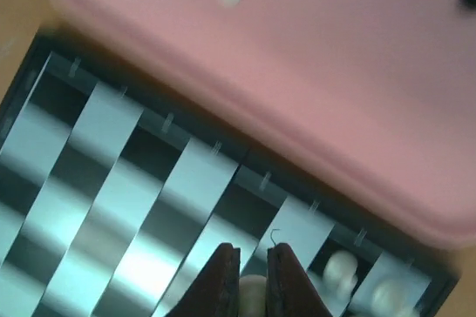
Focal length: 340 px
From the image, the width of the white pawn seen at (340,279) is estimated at 2.0 cm.
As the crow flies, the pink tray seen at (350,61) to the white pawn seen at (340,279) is 12.7 cm.
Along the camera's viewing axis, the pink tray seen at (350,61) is 20.0 cm out.
